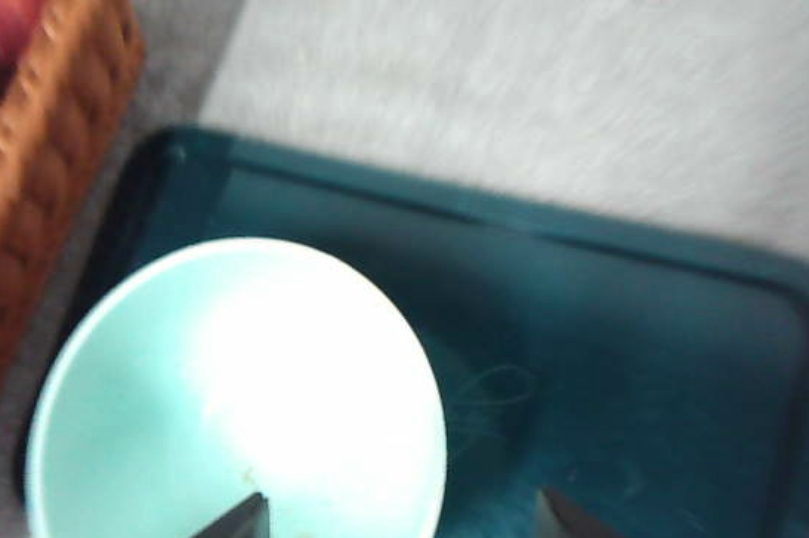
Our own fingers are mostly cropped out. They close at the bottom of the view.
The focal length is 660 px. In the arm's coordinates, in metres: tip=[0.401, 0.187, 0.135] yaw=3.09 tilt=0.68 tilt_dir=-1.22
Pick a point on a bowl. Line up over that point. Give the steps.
Bowl: at (247, 365)
Where the gripper would land: (491, 517)
Offset right in the picture ≈ -0.082 m
Offset up in the picture ≈ 0.051 m
Picture right, in the arm's axes = (cos(yaw), sin(yaw)) = (cos(3.09), sin(3.09)) = (-0.999, 0.052)
Picture up, in the arm's axes = (-sin(yaw), cos(yaw)) = (-0.052, -0.999)
Move = offset right × picture right + offset up × picture up = -0.082 × (-0.999, 0.052) + 0.051 × (-0.052, -0.999) = (0.079, -0.055) m
New position = tip + move = (0.401, 0.187) + (0.079, -0.055) = (0.480, 0.132) m
Distance to move = √(0.079² + (-0.055)²) = 0.096 m
Lined up already (within 0.02 m)? 0.096 ≥ 0.02, so no
